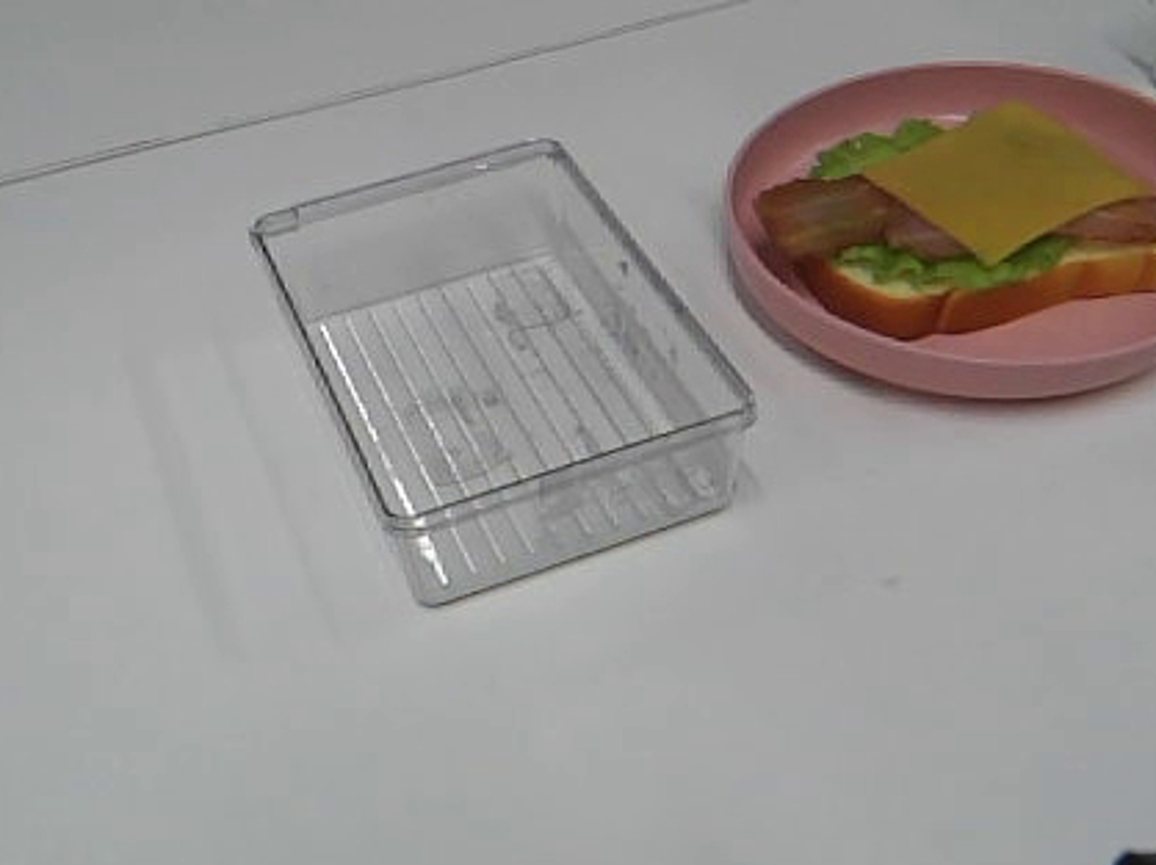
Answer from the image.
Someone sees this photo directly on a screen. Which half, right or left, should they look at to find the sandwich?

Right

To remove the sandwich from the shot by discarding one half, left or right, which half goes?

Right

